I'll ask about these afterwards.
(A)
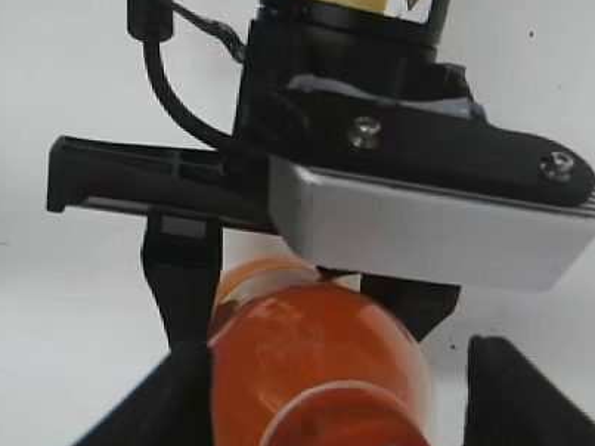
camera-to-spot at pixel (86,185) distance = 22.3 cm
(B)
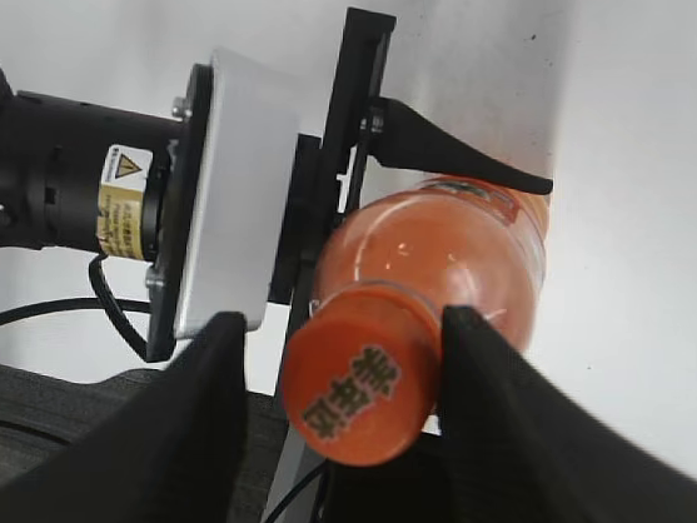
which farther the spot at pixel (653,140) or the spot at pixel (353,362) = the spot at pixel (653,140)
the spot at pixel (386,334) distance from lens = 11.1 cm
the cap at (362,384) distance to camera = 11.3 cm
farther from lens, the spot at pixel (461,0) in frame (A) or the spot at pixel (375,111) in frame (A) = the spot at pixel (461,0) in frame (A)
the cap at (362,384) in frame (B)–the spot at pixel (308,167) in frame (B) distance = 11.7 cm
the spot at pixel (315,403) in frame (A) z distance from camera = 12.5 cm
